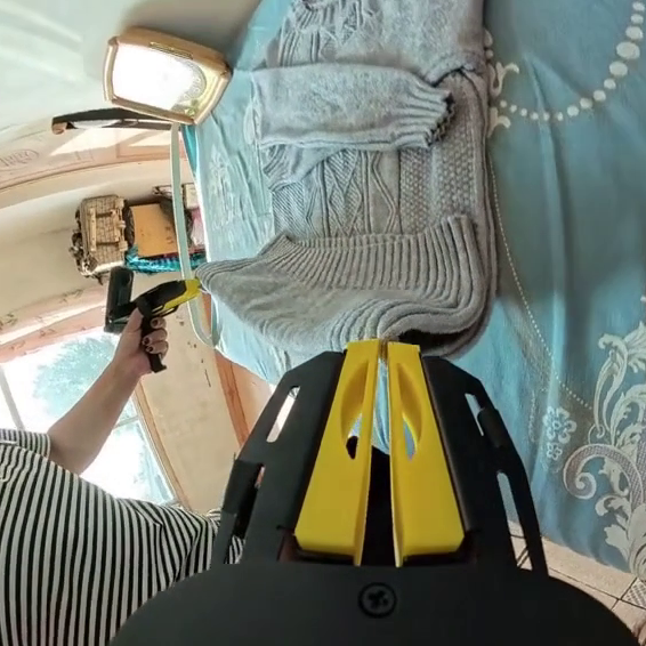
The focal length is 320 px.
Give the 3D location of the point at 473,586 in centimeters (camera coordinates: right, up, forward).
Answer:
(2.5, -4.7, 4.0)

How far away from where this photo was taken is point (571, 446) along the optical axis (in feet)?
0.899

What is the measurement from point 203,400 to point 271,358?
3.727 m

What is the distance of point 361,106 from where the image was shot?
16.70 inches

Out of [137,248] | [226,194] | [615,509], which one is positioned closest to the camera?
[615,509]

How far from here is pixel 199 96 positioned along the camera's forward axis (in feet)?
3.330

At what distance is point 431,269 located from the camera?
396 mm

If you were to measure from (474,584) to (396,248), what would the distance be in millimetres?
437

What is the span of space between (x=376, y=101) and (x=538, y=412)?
0.476 m

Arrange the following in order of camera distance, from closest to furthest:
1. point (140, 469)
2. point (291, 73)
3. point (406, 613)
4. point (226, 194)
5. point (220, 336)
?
point (406, 613) < point (291, 73) < point (226, 194) < point (220, 336) < point (140, 469)

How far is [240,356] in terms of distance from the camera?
1.276m

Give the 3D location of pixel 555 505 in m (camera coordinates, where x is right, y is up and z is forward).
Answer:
(0.290, -0.231, 0.290)

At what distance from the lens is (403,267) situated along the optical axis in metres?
0.440

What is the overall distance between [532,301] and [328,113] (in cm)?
45.1

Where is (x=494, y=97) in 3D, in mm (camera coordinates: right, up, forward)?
(184, 269, 285)

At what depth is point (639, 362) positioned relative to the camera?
20.6 cm

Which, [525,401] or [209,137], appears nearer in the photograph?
[525,401]

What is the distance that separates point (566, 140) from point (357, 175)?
1.067 feet

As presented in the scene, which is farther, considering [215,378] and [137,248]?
[215,378]

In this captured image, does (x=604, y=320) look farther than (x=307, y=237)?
No

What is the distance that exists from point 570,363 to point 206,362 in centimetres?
438.2

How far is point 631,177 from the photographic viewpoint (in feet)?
0.607

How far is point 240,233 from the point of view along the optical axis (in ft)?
3.349
